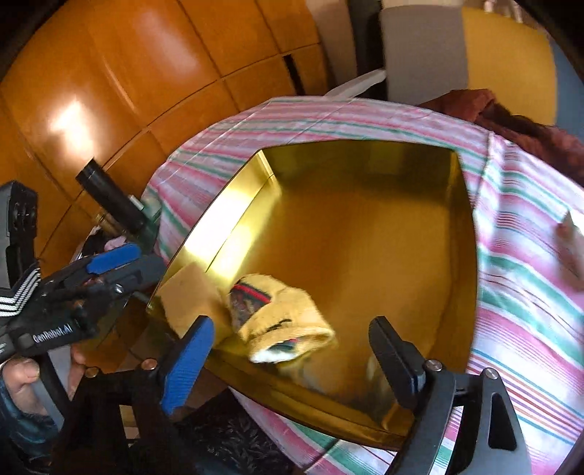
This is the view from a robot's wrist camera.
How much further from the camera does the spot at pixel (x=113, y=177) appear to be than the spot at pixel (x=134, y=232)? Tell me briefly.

14.7 cm, approximately.

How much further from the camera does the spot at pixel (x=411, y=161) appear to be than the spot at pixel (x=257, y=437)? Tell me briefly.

3.4 cm, approximately.

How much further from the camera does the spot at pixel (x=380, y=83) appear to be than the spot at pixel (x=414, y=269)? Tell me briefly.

53.7 cm, approximately.

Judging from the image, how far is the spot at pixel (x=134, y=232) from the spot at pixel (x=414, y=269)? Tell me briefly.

approx 55.9 cm

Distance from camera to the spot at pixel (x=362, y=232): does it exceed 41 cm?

No

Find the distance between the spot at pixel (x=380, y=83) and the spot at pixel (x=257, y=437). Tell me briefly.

Around 119.0 cm.

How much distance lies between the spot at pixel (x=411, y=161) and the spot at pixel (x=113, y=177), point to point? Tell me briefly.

Somewhere around 88.8 cm.

